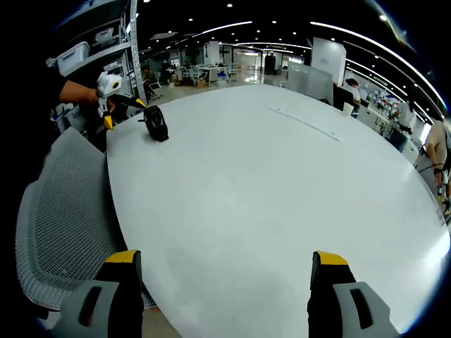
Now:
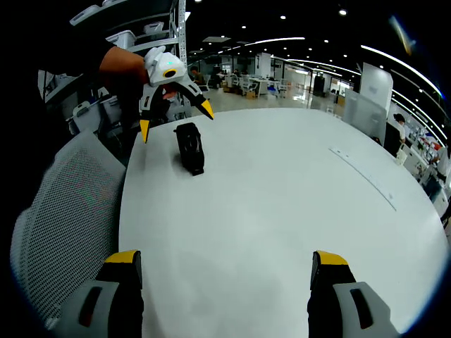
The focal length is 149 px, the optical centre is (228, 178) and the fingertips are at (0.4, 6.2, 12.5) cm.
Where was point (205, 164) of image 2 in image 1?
[169, 134]
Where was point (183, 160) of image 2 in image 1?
[151, 133]
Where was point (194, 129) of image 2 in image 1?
[157, 109]
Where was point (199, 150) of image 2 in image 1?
[162, 123]
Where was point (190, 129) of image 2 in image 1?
[154, 109]
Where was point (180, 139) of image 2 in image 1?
[147, 116]
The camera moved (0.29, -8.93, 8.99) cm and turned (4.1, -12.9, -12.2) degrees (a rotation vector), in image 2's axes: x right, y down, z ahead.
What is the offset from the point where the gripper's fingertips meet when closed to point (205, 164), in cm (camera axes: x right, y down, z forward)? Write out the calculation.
Same point in image 1: (169, 134)
Lens distortion: too large to triangulate
Depth ≈ 30.7 cm
Right of the camera = (x - centre x) * depth / focal length = (205 - 228) * 30.7 / 149 = -4.7 cm
Down from the camera = (y - centre y) * depth / focal length = (164 - 178) * 30.7 / 149 = -2.9 cm
Offset = (right, down, depth) - fingertips = (-4.7, -2.9, 30.7) - (0.4, 6.2, 12.5) = (-5.1, -9.1, 18.2) cm
Would the fingertips close on that exact spot? no
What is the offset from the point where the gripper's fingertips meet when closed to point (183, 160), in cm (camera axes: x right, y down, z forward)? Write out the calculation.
Same point in image 1: (151, 133)
Lens distortion: too large to triangulate
Depth ≈ 29.7 cm
Right of the camera ≈ -9.2 cm
Down from the camera ≈ -3.8 cm
Offset = (right, down, depth) - fingertips = (-9.2, -3.8, 29.7) - (0.4, 6.2, 12.5) = (-9.6, -10.0, 17.2) cm
Would the fingertips close on that exact spot? no
